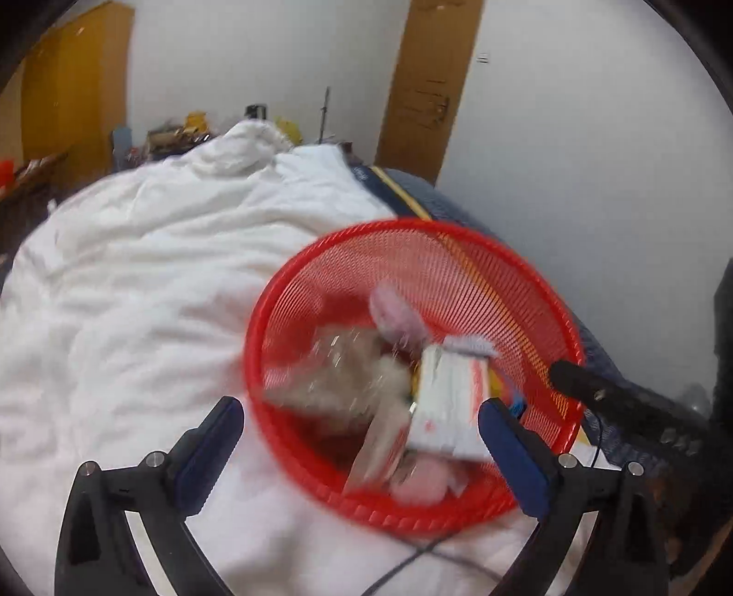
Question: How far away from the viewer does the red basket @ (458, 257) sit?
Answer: around 13.9 in

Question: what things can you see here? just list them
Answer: red basket, crumpled wrappers, white bedding, door, gripper jaws

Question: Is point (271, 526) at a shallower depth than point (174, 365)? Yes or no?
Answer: yes

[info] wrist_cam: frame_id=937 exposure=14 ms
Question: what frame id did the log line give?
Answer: the log line gave frame id 937.

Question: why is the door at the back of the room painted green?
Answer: it's not green, it's brown

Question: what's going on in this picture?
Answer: a gripper is reaching toward a red mesh basket with crumpled wrappers in it, sitting on a bed with rumpled white bedding.

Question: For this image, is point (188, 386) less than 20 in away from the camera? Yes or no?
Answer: yes

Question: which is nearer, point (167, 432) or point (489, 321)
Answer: point (167, 432)

